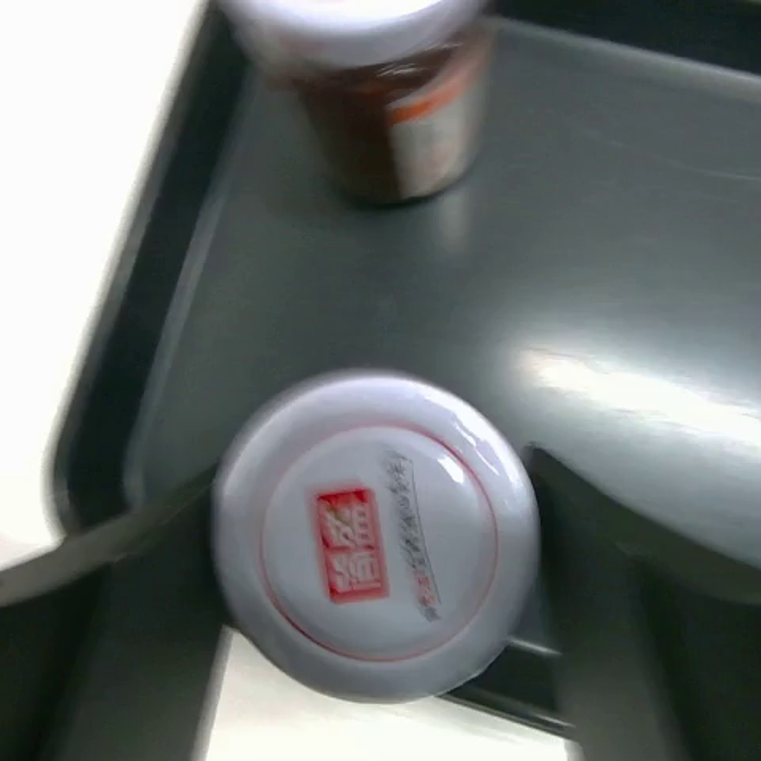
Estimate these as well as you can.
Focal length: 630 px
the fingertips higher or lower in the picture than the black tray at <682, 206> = lower
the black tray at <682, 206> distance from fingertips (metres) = 0.144
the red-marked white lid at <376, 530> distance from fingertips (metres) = 0.040
